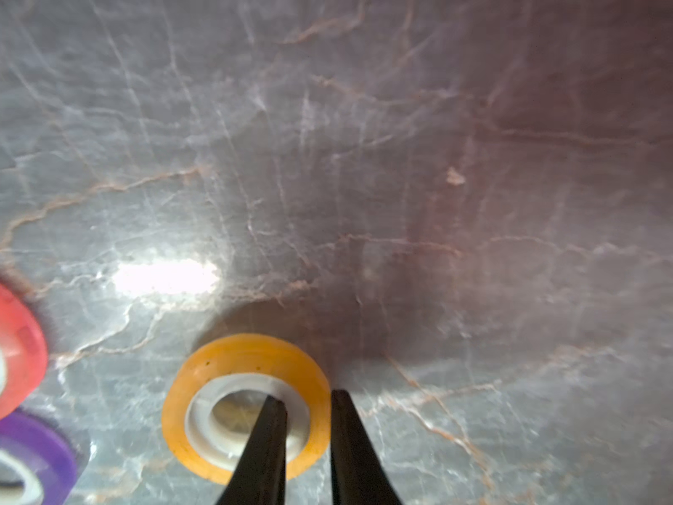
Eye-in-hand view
pixel (x=389, y=268) depth (millimetres) = 96
spatial distance pixel (x=472, y=219) to pixel (x=234, y=442) (millimetres) = 106
pixel (x=234, y=442) camera depth (millimetres) = 96
pixel (x=321, y=117) depth (millimetres) = 77
pixel (x=38, y=400) z distance from camera (millimetres) = 91
range to pixel (x=472, y=219) (millimetres) = 94
pixel (x=396, y=207) to pixel (x=38, y=400) dist (millimetres) = 140
lens-to-pixel (x=396, y=207) distance (millimetres) = 89
